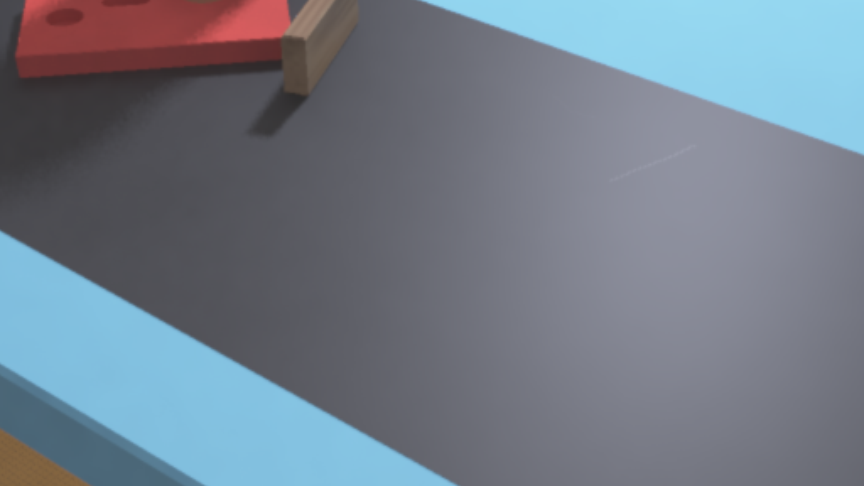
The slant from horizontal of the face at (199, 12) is 0 degrees.
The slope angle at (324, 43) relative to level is 90 degrees.
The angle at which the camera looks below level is 36 degrees.
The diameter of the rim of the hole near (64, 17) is 1.5 cm.
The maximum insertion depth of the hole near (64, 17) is 0.5 cm.
